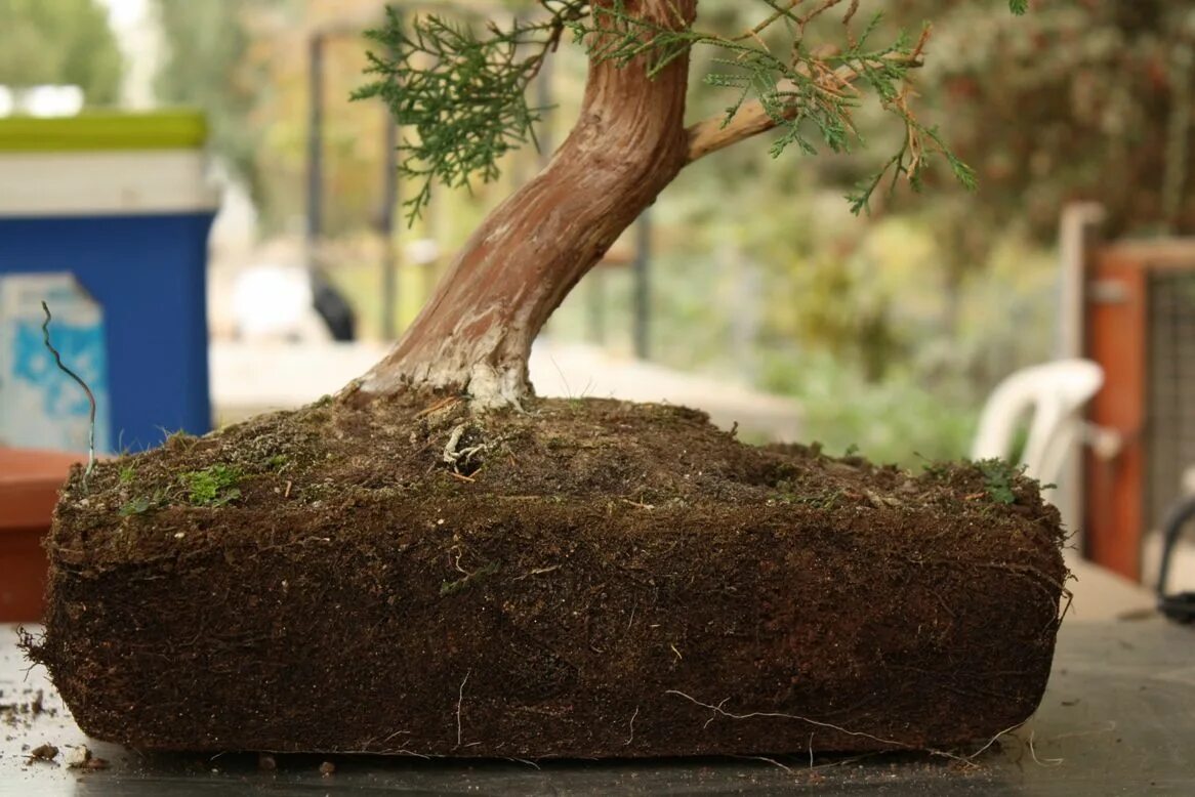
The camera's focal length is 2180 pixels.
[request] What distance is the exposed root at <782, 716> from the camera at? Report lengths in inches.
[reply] About 30.3 inches
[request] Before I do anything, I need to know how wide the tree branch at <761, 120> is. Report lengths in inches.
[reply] About 0.5 inches
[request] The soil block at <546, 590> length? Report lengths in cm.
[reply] About 35.0 centimetres
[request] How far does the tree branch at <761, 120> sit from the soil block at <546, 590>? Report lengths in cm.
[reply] About 21.7 centimetres
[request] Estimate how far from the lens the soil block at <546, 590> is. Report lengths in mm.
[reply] About 752 millimetres
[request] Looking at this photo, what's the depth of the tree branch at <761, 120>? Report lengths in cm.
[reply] About 85.1 centimetres
